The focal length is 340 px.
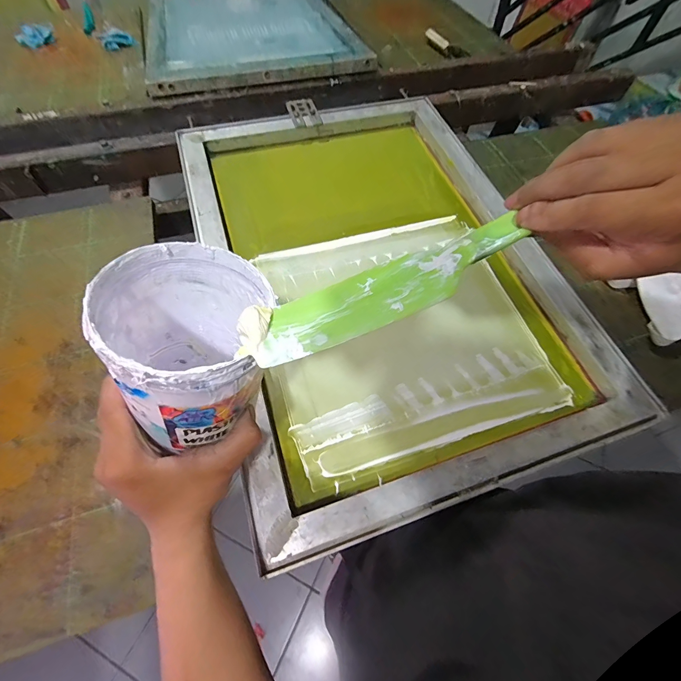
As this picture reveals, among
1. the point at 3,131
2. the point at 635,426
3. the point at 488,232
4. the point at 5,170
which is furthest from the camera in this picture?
the point at 3,131

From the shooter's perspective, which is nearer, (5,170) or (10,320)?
(10,320)

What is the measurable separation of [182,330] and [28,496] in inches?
10.93

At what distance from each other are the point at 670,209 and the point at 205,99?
80.0cm

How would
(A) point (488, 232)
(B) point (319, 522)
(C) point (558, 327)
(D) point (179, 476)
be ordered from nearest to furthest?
1. (A) point (488, 232)
2. (D) point (179, 476)
3. (B) point (319, 522)
4. (C) point (558, 327)

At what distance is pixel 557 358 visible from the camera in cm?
43.8

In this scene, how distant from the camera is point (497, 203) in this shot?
52.0 centimetres

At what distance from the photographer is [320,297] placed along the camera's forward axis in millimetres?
199

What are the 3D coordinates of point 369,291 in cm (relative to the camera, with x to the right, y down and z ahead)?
(1.7, -2.8, 19.4)

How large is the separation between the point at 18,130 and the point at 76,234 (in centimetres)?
28.0

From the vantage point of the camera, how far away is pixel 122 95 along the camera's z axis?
0.743 metres

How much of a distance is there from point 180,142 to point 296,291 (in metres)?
0.345

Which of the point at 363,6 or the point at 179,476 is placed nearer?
the point at 179,476

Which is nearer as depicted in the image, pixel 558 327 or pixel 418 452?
pixel 418 452

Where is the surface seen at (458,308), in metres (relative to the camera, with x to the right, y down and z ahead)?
(0.164, -0.044, 0.470)

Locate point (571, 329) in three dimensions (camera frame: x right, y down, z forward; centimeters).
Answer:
(29.6, -1.3, 43.3)

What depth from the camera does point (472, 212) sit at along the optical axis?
54.9 cm

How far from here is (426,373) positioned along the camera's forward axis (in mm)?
422

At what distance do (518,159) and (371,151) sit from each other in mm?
298

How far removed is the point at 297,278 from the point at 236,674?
40.3 centimetres

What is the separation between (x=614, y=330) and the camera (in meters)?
0.457

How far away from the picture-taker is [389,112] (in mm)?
638

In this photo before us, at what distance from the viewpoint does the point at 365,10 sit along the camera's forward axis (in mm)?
1000
